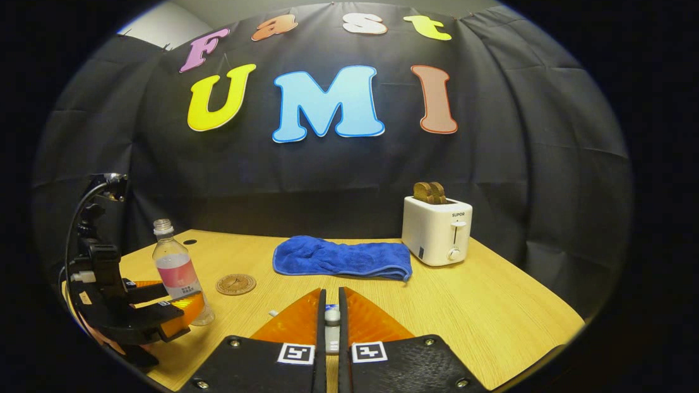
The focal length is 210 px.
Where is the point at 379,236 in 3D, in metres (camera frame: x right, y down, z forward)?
(0.102, 0.148, 0.646)

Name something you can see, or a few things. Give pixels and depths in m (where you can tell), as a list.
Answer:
- white toaster (436,229): 0.411 m
- bottle (177,272): 0.167 m
- folded blue towel (341,257): 0.453 m
- round brown coaster (235,283): 0.336 m
- teapot lid (331,317)

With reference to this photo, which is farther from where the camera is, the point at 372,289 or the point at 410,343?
the point at 372,289

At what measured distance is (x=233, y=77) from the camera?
1.830ft

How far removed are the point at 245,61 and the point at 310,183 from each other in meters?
0.666

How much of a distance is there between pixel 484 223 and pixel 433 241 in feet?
1.120

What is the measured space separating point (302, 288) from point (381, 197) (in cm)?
39.2

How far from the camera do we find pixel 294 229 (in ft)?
2.131

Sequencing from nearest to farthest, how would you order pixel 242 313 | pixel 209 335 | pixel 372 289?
pixel 209 335 → pixel 242 313 → pixel 372 289

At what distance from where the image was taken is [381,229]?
0.642 meters

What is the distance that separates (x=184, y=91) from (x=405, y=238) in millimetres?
1138

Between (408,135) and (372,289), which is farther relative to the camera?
(408,135)

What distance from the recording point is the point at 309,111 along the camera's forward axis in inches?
23.13

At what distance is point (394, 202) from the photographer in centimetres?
62.8

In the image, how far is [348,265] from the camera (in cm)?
42.7

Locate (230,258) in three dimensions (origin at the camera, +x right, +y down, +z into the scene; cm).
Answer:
(-32.6, 19.6, 46.1)

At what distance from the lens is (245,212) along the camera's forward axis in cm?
64.1

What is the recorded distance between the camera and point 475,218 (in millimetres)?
615
